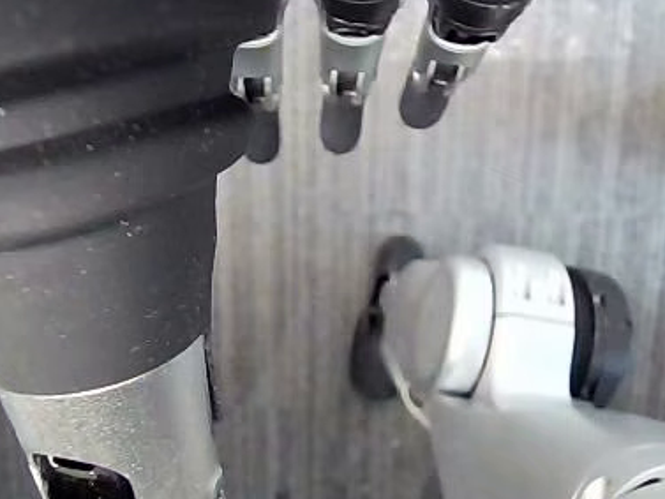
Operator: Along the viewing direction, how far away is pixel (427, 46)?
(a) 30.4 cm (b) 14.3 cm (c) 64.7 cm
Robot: b
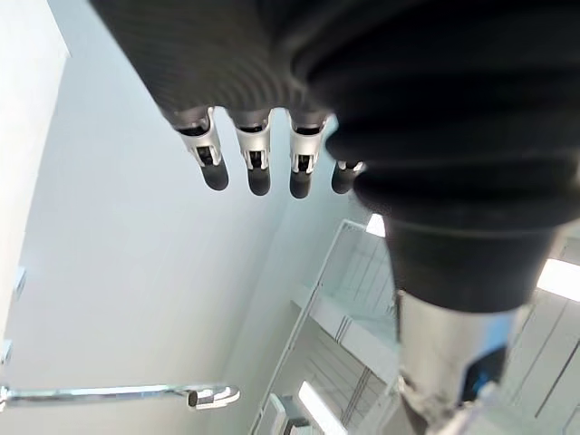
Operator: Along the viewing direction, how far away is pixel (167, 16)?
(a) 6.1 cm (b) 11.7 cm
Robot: a
